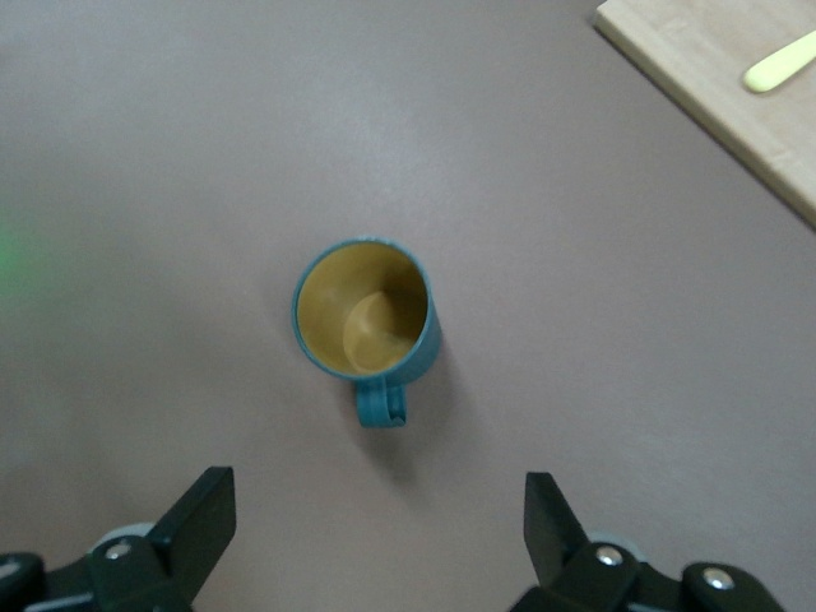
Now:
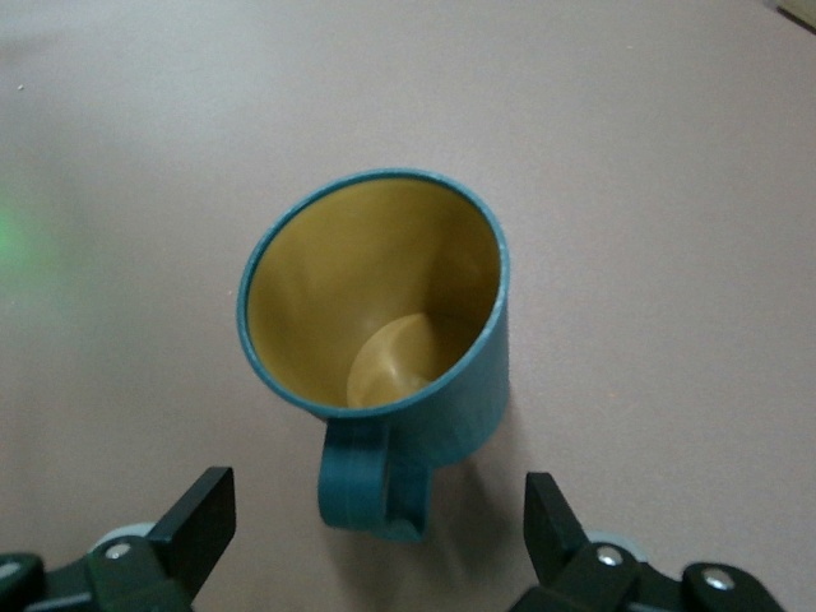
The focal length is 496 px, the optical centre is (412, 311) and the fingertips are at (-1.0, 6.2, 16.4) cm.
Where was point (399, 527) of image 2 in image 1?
[395, 421]
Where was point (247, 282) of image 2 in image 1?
[295, 314]
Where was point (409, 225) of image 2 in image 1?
[369, 258]
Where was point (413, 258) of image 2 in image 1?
[373, 269]
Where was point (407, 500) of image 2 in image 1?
[394, 405]
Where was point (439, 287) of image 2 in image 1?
[390, 276]
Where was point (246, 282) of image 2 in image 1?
[294, 314]
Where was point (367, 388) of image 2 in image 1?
[356, 343]
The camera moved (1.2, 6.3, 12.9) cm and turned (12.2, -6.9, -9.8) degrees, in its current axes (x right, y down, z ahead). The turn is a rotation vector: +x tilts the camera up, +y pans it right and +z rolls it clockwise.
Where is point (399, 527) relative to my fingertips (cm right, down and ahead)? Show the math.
In image 1: (395, 421)
Lens distortion: small
Corrected for the turn = (395, 421) rotated by (-12.2, 6.9, 9.8) degrees = (426, 539)
Shift in x = 426 - 399 = 27 px
Pixels from centre = 426 - 412 = 14 px
Depth = (focal length × move right - pixels from centre × move ahead) / shift = (496 × 1.2 - 14 × 12.9) / 27 = (595.2 - 180.6) / 27 = 414.6 / 27 = 15.4 cm
Right of the camera = (x - centre x) × depth / focal length = (399 - 412) × 15.4 / 496 = -0.4 cm
Down from the camera = (y - centre y) × depth / focal length = (527 - 311) × 15.4 / 496 = 6.7 cm
Offset = (right, down, depth) - fingertips = (-0.4, 6.7, 15.4) - (-1.0, 6.2, 16.4) = (0.6, 0.5, -1.0) cm
Is that point where the fingertips would close? yes
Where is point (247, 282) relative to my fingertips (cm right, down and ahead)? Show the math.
In image 1: (295, 314)
Lens distortion: small
Corrected for the turn = (295, 314) rotated by (-12.2, 6.9, 9.8) degrees = (347, 405)
Shift in y = 405 - 282 = 123 px
Pixels from centre = 405 - 311 = 94 px
Depth = (focal length × move down - pixels from centre × move ahead) / shift = (496 × 6.3 - 94 × 12.9) / 123 = (3124.8 - 1212.6) / 123 = 1912.2 / 123 = 15.5 cm
Right of the camera = (x - centre x) × depth / focal length = (247 - 412) × 15.5 / 496 = -5.2 cm
Down from the camera = (y - centre y) × depth / focal length = (282 - 311) × 15.5 / 496 = -0.9 cm
Offset = (right, down, depth) - fingertips = (-5.2, -0.9, 15.5) - (-1.0, 6.2, 16.4) = (-4.2, -7.1, -0.9) cm
Is that point where the fingertips would close? no
